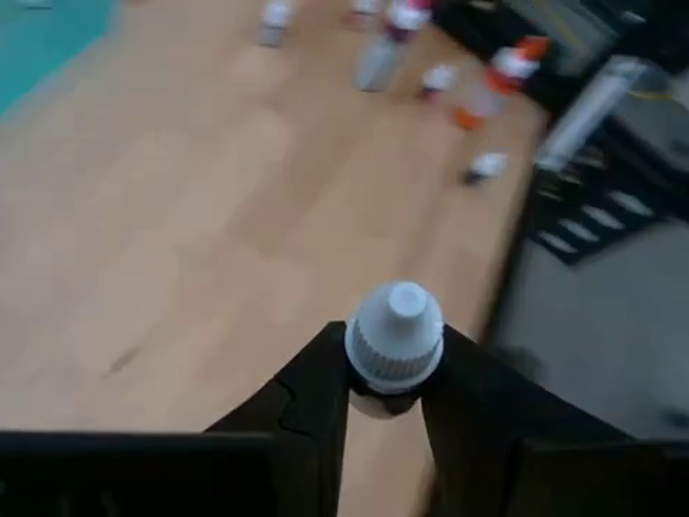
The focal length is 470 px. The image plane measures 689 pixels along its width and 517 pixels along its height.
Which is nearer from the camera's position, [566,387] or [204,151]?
[204,151]

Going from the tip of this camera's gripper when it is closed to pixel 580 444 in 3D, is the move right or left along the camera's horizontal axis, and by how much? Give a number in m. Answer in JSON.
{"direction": "right", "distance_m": 0.021}

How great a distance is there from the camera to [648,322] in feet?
6.206

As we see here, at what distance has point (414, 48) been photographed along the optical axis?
577mm

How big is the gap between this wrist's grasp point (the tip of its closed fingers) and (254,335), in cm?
24.4

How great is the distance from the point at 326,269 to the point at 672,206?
0.551m

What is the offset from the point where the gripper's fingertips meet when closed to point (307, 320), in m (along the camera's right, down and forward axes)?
(-0.036, 0.028, 0.252)

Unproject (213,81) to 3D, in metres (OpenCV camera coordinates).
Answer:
(-0.121, -0.162, 0.424)

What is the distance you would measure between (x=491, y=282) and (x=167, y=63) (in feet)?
1.200

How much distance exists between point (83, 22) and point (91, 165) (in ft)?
0.411

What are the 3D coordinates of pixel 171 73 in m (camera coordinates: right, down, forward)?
(-0.153, -0.163, 0.408)

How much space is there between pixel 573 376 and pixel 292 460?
1767 mm

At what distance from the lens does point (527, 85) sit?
64.1 centimetres

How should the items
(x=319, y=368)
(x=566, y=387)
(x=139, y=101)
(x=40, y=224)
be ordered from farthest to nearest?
(x=566, y=387) > (x=139, y=101) > (x=40, y=224) > (x=319, y=368)

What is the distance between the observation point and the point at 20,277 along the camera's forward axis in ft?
0.948

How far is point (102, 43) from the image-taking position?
39.1 centimetres

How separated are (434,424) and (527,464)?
35 millimetres

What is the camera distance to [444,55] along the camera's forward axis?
1.961ft

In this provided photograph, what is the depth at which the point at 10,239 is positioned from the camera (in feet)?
0.971

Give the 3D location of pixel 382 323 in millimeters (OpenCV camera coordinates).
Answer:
(7, 12, 84)

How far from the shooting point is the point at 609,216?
2.316 feet

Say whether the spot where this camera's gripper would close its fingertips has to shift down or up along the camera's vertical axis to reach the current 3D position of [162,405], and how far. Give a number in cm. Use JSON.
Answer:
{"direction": "down", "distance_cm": 7.4}

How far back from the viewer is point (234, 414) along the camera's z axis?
0.063 meters

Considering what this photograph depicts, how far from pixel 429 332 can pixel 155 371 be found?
26.2cm

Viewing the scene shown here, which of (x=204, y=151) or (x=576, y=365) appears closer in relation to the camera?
(x=204, y=151)

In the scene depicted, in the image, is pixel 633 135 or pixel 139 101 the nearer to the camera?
pixel 139 101

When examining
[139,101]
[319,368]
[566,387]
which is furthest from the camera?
[566,387]
